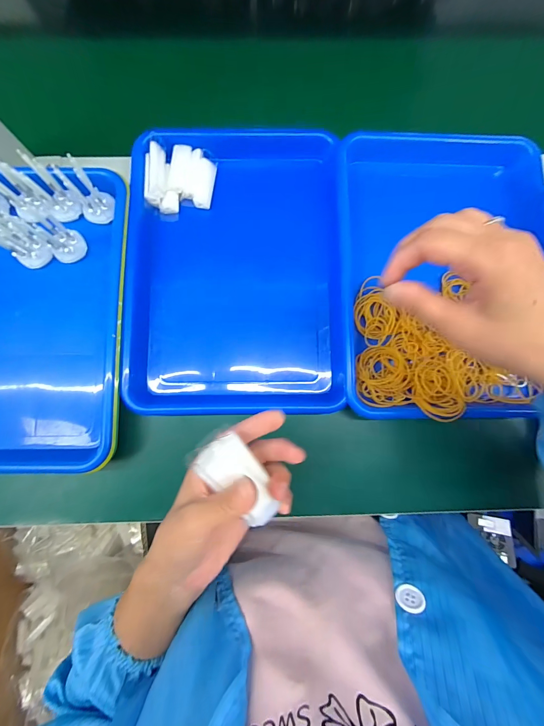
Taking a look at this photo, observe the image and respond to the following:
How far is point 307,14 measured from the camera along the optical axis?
53.6 cm

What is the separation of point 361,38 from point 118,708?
1.025 m

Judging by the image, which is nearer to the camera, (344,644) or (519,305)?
(519,305)

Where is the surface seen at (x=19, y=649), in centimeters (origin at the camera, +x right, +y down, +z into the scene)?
(-54.1, 61.4, 63.2)

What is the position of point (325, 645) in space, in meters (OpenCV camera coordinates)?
(0.037, 0.195, 0.204)

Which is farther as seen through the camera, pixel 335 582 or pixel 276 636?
pixel 335 582

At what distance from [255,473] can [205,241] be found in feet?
0.946

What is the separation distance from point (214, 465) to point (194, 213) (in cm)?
30.4

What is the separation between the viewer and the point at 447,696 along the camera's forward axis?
0.168 m

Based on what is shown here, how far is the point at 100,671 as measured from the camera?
0.238 meters

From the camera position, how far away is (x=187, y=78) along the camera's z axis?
0.673m

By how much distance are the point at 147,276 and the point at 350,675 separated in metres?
0.392

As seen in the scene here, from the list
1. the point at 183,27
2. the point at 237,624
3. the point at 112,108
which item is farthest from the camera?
the point at 112,108

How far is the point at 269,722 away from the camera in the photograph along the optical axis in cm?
17.5

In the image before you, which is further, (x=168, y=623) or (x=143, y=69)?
(x=143, y=69)

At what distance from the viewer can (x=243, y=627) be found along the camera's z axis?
0.726ft

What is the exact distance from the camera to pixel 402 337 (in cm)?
33.3

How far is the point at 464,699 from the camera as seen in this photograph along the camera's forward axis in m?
0.165

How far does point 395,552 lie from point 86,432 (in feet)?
1.085

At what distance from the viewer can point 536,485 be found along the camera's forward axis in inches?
13.49

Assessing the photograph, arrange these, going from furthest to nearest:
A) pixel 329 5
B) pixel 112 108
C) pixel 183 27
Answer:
1. pixel 112 108
2. pixel 183 27
3. pixel 329 5

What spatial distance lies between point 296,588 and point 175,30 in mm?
942

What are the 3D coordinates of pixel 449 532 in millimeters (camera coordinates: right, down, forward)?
(199, 191, 331)
